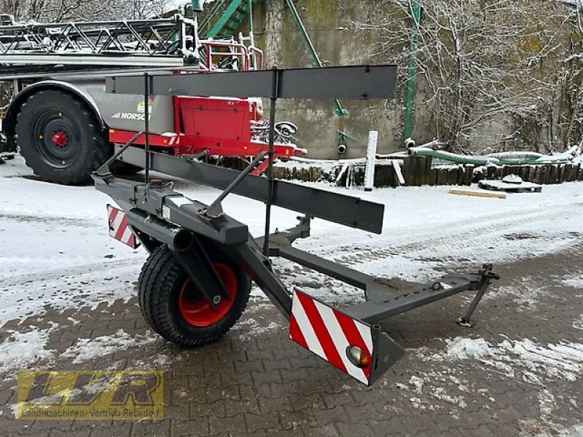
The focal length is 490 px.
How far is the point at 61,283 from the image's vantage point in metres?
4.38

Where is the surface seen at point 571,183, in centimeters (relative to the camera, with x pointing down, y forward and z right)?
(-82, 1134, 651)

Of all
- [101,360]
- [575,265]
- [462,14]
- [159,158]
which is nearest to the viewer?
[101,360]

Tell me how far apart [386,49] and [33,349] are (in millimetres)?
11853

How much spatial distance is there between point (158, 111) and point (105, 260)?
9.72 ft

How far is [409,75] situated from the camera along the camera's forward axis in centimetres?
1271

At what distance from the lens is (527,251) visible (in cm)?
612

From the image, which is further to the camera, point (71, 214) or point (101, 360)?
point (71, 214)

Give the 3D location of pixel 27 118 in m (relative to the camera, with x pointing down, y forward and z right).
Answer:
(-1.62, 7.88, -4.26)

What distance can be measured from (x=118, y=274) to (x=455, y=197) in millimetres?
6551

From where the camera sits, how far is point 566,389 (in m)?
3.18

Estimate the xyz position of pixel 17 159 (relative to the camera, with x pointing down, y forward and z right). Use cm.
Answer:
(-116, 954, -535)

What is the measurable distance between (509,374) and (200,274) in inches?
86.3

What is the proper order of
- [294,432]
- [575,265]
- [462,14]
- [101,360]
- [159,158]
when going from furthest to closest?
[462,14] → [575,265] → [159,158] → [101,360] → [294,432]

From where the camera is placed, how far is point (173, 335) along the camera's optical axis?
323 centimetres

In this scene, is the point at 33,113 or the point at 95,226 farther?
the point at 33,113

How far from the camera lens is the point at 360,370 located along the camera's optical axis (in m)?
2.49

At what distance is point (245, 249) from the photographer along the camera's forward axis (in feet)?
9.68

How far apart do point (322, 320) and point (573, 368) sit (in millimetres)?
2053

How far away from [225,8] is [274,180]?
39.1 feet

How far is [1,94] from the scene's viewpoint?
11.2 meters

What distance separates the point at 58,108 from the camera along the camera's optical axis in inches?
304
